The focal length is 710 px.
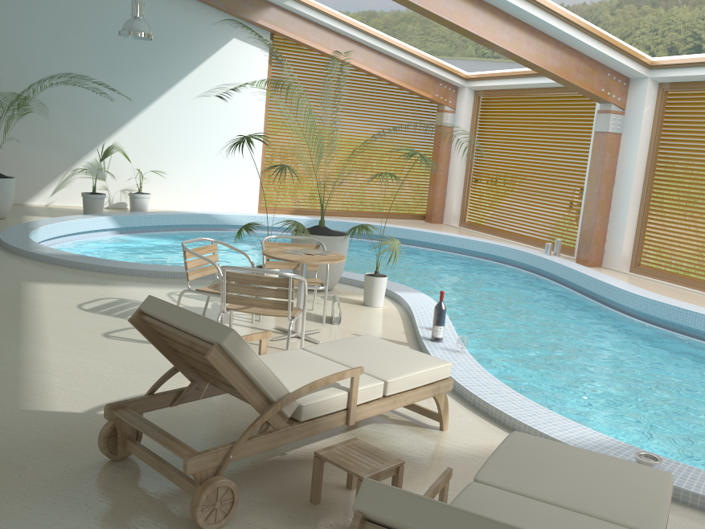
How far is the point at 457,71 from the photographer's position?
15147 mm

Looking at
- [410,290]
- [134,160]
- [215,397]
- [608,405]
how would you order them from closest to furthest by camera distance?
[215,397] < [608,405] < [410,290] < [134,160]

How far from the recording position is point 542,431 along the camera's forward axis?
4.32 m

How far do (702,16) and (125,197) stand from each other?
14.1 m

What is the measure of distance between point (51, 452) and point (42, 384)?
100 centimetres

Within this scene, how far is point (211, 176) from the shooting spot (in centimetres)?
1417

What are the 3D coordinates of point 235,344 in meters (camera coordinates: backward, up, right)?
(-3.06, -0.34, -0.50)

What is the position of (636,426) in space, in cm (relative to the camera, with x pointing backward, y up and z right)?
(-550, -124, 217)

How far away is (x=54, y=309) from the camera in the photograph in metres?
6.27

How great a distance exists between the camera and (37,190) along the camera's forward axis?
42.3 feet

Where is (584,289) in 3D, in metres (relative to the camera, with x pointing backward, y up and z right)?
(-10.70, -0.37, 3.47)

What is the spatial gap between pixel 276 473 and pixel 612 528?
171 centimetres

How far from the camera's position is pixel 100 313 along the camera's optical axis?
6.25 m

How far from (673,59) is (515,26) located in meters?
2.45

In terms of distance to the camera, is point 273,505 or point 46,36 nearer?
point 273,505

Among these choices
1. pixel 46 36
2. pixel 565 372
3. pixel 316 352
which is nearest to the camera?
pixel 316 352

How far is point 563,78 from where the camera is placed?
1078cm

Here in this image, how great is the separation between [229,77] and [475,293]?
276 inches

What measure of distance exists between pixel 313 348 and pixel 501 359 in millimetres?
3088

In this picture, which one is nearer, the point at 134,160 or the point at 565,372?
the point at 565,372

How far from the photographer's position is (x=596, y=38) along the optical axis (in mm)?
10356

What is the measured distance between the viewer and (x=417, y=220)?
643 inches

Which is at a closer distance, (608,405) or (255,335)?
(255,335)
